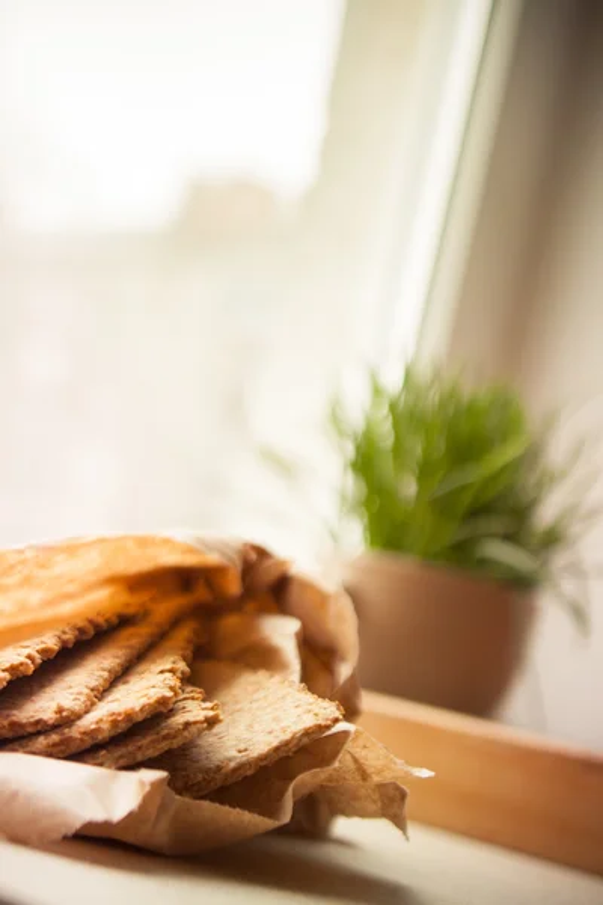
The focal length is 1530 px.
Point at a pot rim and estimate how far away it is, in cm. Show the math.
Position in the image: (436, 567)
Endpoints: (348, 557), (537, 590)
Size in the image = √((537 − 348)² + (590 − 557)²) = 192 px
Actual size ≈ 12.1 cm
Distance from the camera = focal length × actual size ÷ size in the image = 1530 × 12.1 ÷ 192 = 96.4 cm
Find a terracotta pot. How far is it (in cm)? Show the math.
Position in the image: (437, 632)
Endpoints: (345, 585), (517, 667)
Size in the image = √((517 − 345)² + (667 − 585)²) = 191 px
Actual size ≈ 11.9 cm
Distance from the camera = focal length × actual size ÷ size in the image = 1530 × 11.9 ÷ 191 = 95.3 cm
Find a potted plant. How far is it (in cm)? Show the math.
Position in the image: (448, 536)
Endpoints: (445, 376), (454, 708)
Size in the image = √((454 − 445)² + (708 − 376)²) = 332 px
Actual size ≈ 21.7 cm
Distance from the camera = focal length × actual size ÷ size in the image = 1530 × 21.7 ÷ 332 = 100.0 cm
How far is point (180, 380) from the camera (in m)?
1.147
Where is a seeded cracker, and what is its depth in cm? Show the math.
Position in the image: (244, 727)
Endpoints: (149, 766), (308, 691)
Size in the image = √((308 − 149)² + (766 − 691)²) = 176 px
Actual size ≈ 7.6 cm
Distance from the camera = focal length × actual size ÷ size in the image = 1530 × 7.6 ÷ 176 = 66.1 cm
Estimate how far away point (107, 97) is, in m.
1.051
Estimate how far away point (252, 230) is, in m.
1.178
